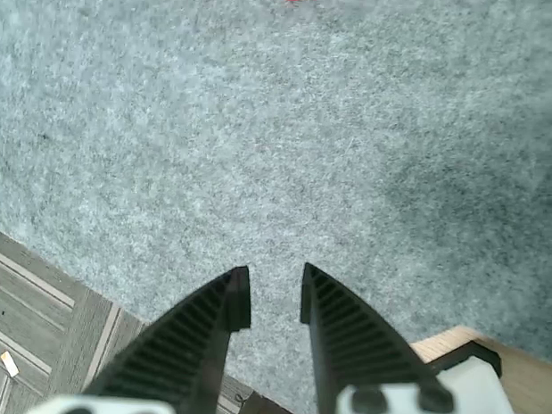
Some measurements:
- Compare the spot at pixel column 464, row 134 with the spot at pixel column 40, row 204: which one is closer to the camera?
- The spot at pixel column 464, row 134.
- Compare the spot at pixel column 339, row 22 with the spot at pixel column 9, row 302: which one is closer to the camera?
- The spot at pixel column 339, row 22.
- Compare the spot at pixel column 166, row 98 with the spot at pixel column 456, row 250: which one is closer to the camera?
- The spot at pixel column 456, row 250.
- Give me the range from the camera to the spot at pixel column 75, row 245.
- 10.5 inches.
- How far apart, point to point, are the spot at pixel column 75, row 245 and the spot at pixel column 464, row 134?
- 9.5 inches.
